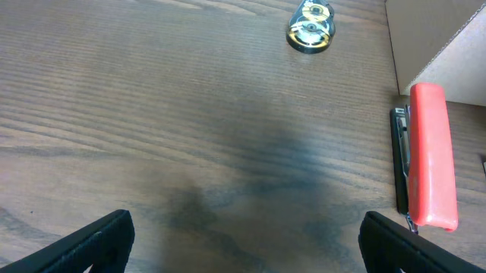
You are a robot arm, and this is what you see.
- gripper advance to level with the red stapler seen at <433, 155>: 2.5 inches
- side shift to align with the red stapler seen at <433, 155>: Right 4.8 inches
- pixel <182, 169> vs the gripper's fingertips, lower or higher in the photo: Higher
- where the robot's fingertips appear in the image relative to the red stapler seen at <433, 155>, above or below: Below
